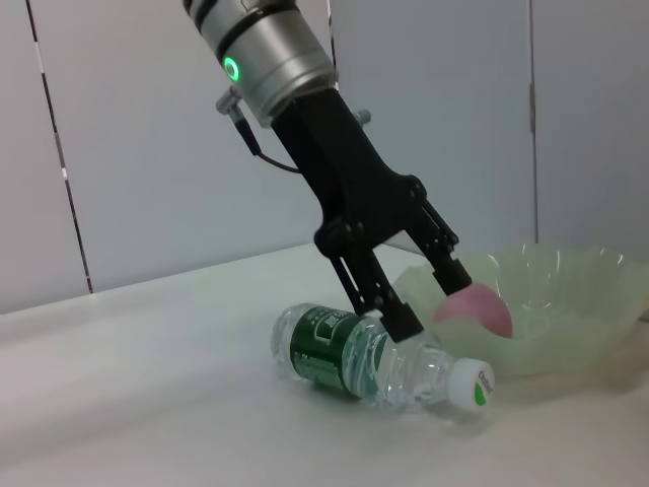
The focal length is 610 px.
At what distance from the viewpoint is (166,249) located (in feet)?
2.860

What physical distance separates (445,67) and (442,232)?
38.9 cm

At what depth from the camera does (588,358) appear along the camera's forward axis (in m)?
0.457

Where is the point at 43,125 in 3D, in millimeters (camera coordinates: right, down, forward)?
(-360, -150, 775)

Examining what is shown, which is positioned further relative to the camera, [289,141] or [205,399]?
[205,399]

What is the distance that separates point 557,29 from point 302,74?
318mm

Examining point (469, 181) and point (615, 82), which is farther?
point (469, 181)

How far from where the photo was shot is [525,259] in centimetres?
59.6

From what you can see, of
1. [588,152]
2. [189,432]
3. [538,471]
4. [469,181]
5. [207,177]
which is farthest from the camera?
[207,177]

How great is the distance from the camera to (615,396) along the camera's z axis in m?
0.427

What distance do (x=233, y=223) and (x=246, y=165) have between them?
8.8cm

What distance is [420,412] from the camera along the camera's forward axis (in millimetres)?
435

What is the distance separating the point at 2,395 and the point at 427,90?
0.554 meters

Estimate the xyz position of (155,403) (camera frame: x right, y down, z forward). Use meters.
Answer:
(-0.141, 0.127, 0.495)

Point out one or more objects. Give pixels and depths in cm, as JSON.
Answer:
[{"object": "pale grey panelled wall", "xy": [122, 153], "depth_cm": 82.3}]

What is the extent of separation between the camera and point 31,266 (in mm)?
797

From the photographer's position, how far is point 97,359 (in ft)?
1.960

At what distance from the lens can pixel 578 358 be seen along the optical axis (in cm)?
45.4
